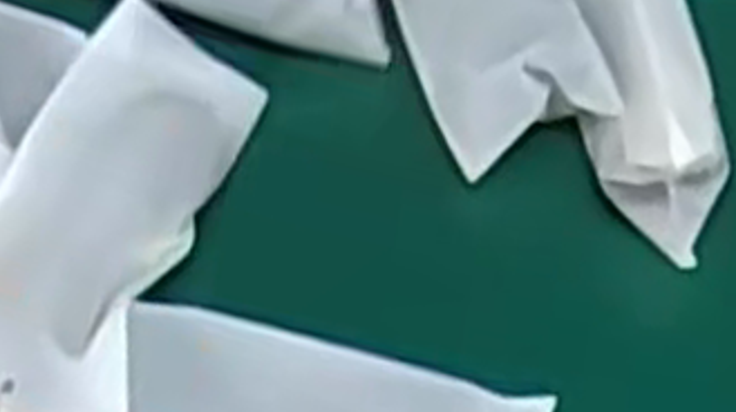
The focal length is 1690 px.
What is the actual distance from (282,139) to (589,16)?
10.1 cm

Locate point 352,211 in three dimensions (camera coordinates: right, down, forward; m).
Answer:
(-0.005, 0.002, 0.521)

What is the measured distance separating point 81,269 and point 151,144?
0.159 ft

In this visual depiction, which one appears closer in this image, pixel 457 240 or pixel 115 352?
pixel 115 352

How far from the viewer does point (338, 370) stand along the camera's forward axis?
0.430 metres

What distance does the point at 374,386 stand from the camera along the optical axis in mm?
427

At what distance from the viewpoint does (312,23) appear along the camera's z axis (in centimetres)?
51.4

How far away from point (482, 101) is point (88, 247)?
0.121m

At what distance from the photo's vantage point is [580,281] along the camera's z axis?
1.730 feet

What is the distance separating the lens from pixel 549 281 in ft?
1.726

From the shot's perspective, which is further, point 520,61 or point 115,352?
point 520,61

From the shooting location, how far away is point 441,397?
16.73 inches

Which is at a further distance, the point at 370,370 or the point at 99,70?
the point at 99,70

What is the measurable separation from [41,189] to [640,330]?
18.8 cm

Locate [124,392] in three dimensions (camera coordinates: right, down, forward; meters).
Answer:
(-0.061, 0.047, 0.430)

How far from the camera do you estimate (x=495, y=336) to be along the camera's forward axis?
515mm

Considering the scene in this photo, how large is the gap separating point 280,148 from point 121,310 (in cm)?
9.6

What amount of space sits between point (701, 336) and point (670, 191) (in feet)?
0.213

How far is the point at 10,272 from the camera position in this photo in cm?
43.4

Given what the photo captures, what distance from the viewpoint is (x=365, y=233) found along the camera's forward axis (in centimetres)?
51.9

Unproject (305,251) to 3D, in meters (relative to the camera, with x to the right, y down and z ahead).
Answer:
(-0.019, 0.014, 0.509)
